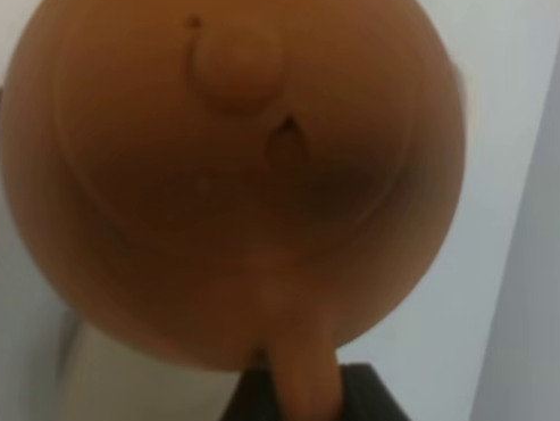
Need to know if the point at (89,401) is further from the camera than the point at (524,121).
No
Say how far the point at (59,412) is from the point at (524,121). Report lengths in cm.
31.5
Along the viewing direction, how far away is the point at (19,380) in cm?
19.8
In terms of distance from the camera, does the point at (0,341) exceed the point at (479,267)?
No
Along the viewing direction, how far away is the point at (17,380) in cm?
19.7
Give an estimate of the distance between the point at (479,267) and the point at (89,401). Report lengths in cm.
26.9
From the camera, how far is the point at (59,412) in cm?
20.8
